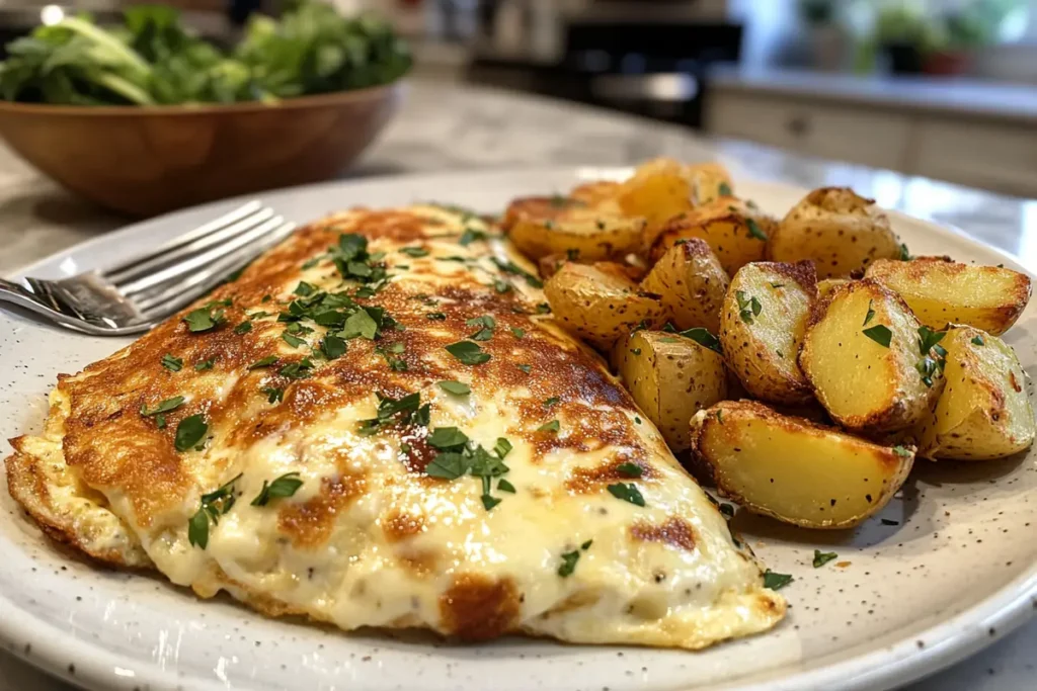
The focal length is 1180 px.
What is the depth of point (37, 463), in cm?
22.9
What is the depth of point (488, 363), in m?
0.245
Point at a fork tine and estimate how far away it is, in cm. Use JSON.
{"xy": [200, 259], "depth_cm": 33.9}
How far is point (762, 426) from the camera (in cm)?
22.8
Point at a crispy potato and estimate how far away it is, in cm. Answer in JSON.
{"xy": [796, 465], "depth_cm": 22.6}
